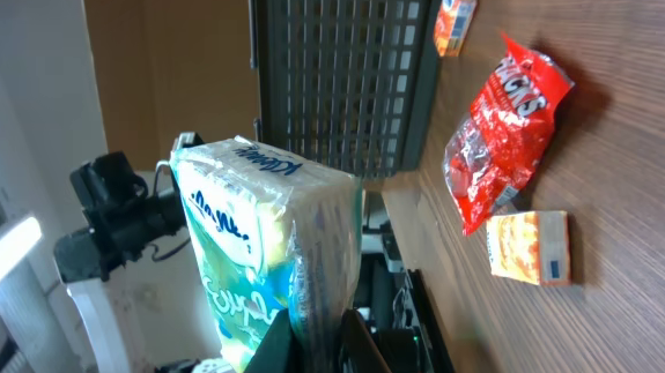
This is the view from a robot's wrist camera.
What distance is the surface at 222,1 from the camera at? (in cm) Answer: around 84.0 centimeters
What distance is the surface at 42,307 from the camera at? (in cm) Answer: around 219.7 centimeters
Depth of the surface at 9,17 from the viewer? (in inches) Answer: around 77.8 inches
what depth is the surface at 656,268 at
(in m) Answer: around 0.205 meters
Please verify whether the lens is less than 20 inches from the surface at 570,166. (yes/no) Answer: yes
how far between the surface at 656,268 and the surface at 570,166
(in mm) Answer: around 90 millimeters
